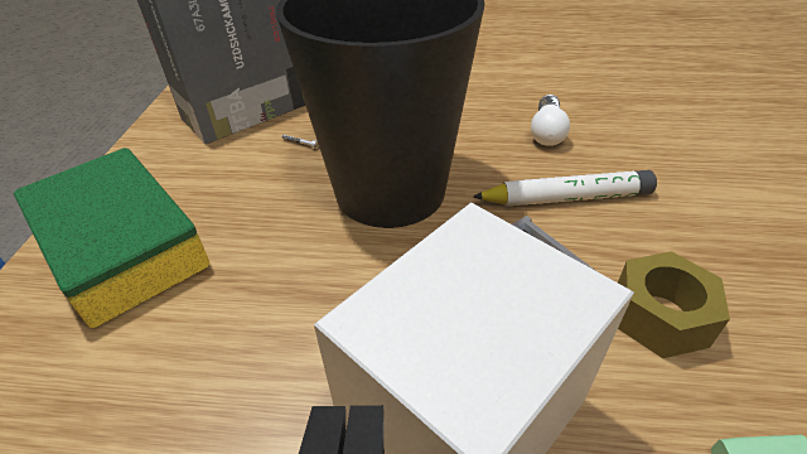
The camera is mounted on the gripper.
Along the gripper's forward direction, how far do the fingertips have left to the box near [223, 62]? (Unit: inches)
9.0 in.
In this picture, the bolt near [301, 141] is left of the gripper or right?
Left.
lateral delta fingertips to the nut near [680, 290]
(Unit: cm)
13.8 cm to the right.
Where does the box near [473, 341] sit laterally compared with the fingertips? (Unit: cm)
3.2 cm to the right.
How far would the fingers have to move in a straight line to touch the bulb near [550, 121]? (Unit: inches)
9.8 in.
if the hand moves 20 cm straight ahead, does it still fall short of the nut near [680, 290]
No.
